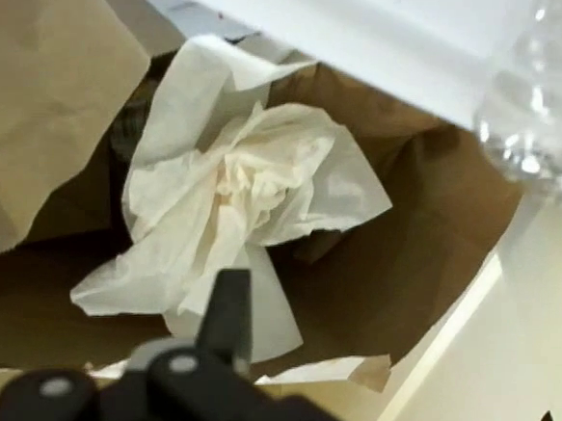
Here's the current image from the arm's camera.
* **front-most of the spot at (1, 305), the spot at (105, 145):** spot at (1, 305)
* **camera-to-brown bag at (16, 79) distance (centimetres):** 39.8
* **closer one (the spot at (511, 270), the spot at (269, 114)):** spot at (269, 114)
* **the spot at (63, 363) depth (from camera) (centimetres):** 37.6
* **camera depth of the spot at (159, 233) (centimetres):** 38.3
